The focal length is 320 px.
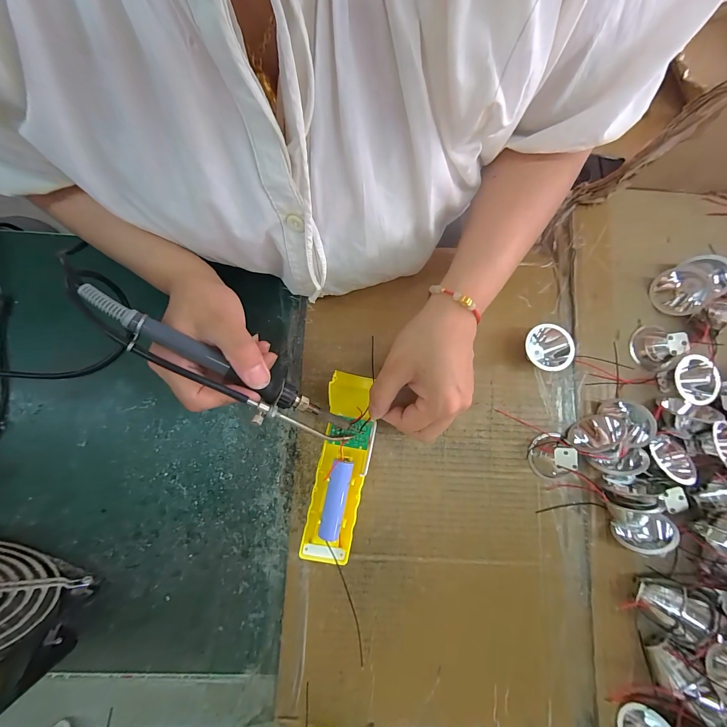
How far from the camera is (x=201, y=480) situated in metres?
0.29

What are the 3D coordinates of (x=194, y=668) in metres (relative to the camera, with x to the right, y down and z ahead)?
(-0.139, 0.251, 0.263)

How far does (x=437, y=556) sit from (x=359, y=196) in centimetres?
30.0

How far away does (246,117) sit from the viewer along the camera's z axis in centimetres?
17.1

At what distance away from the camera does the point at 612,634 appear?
27.3cm

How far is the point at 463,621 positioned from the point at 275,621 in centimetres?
16.1

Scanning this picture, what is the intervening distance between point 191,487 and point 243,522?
0.06 meters

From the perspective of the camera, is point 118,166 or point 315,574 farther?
point 315,574

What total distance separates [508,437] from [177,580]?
1.053 feet

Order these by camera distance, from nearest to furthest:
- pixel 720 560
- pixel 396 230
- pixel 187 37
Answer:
pixel 187 37, pixel 396 230, pixel 720 560

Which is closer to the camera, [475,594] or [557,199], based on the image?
[557,199]

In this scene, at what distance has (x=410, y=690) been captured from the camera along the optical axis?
0.26m

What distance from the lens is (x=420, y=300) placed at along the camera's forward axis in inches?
12.55

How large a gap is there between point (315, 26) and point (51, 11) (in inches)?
4.30

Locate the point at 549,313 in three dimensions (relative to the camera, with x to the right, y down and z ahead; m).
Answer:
(0.187, -0.050, 0.323)

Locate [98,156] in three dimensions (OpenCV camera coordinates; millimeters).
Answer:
(-153, -120, 185)

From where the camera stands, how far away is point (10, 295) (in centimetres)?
30.4

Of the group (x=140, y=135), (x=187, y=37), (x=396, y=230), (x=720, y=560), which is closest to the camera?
(x=187, y=37)

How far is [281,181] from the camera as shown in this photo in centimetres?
19.0

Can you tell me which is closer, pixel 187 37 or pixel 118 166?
pixel 187 37

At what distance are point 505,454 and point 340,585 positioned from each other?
189 mm

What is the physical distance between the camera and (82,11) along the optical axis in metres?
0.14

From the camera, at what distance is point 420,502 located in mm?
295
